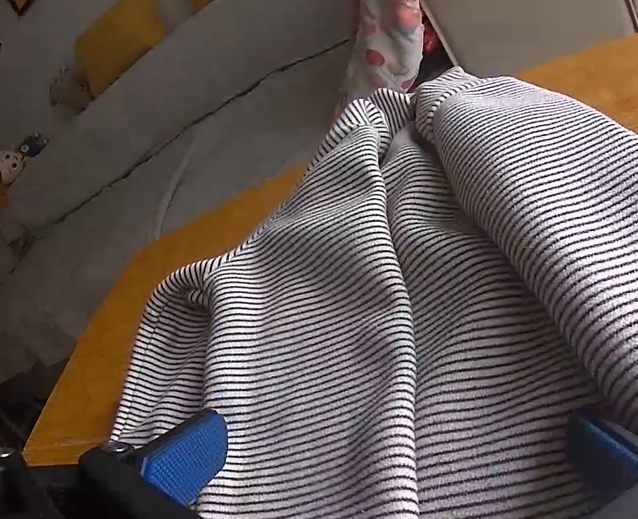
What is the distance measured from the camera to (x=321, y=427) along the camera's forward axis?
0.633 feet

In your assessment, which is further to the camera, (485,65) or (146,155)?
(146,155)

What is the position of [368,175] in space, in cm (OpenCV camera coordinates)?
(2.6, -4.5, 27.3)

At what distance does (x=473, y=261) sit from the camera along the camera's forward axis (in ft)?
0.673

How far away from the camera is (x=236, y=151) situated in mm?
925

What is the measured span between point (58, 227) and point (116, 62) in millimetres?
636

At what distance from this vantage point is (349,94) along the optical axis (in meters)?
0.665

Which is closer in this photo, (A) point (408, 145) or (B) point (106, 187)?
(A) point (408, 145)

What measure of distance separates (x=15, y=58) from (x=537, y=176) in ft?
7.411

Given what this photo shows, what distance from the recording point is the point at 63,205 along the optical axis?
6.303 ft

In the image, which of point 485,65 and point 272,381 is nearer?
point 272,381

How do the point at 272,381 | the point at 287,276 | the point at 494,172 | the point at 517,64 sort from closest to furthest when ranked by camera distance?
the point at 494,172 < the point at 272,381 < the point at 287,276 < the point at 517,64

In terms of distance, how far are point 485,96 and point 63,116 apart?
2.055 meters

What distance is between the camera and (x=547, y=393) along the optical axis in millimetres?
151

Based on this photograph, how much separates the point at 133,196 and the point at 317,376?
44.91 inches

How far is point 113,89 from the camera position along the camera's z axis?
5.159 ft

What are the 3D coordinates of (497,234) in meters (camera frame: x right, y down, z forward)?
(0.068, -0.010, 0.191)

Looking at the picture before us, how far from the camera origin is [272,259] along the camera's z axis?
11.30 inches

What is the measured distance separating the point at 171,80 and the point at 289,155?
0.887 metres

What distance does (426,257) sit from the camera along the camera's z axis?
0.731ft

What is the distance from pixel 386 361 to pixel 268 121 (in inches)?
31.84

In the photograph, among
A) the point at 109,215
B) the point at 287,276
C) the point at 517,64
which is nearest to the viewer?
the point at 287,276

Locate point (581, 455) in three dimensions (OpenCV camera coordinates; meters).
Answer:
(0.067, 0.050, 0.115)
